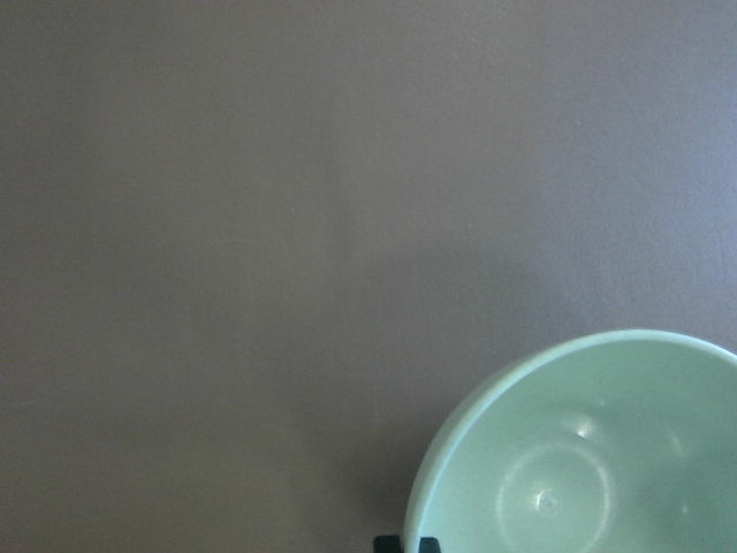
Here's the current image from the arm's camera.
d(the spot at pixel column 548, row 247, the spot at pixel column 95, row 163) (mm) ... 184
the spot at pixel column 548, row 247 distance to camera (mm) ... 229
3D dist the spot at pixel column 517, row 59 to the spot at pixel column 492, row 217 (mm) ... 70
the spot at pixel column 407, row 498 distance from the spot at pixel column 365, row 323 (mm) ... 72
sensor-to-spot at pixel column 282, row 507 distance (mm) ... 206
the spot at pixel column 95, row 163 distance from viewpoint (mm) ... 200
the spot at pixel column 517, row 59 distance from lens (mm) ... 230
